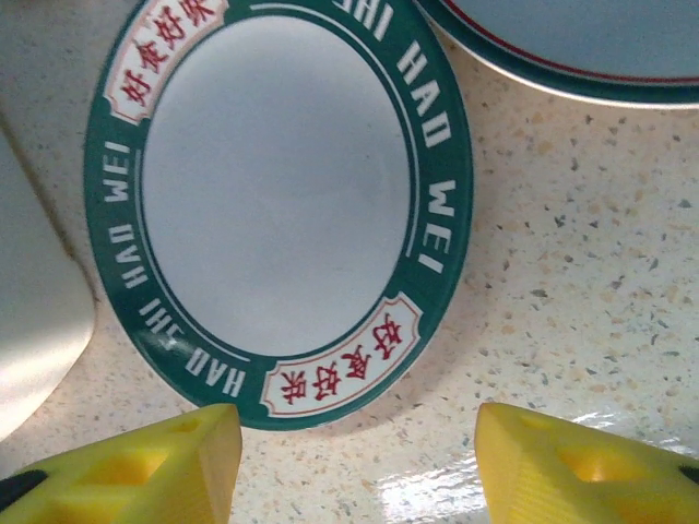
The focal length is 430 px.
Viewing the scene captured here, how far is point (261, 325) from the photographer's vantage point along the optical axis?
17.5 cm

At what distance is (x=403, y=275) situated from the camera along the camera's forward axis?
0.140 metres

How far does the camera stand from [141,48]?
178 mm

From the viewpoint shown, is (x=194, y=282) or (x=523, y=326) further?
(x=194, y=282)

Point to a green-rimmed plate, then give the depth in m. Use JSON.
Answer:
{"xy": [279, 207], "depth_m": 0.166}

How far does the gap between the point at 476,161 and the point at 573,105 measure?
3.1 cm

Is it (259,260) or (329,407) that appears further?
(259,260)

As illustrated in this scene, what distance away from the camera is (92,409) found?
251 millimetres

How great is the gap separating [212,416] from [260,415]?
0.089m

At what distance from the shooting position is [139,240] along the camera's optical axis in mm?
199

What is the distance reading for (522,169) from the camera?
13.0 cm

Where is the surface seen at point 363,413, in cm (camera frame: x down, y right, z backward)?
(5.7, 0.5, -16.5)

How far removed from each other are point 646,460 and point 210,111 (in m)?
0.178

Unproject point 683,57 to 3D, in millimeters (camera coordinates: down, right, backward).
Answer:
(-50, 79, -101)

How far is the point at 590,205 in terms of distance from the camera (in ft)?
0.403

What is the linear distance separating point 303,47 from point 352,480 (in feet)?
0.546

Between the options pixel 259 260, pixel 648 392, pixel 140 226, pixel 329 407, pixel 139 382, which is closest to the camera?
pixel 648 392

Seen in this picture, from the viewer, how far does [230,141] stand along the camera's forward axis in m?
0.173
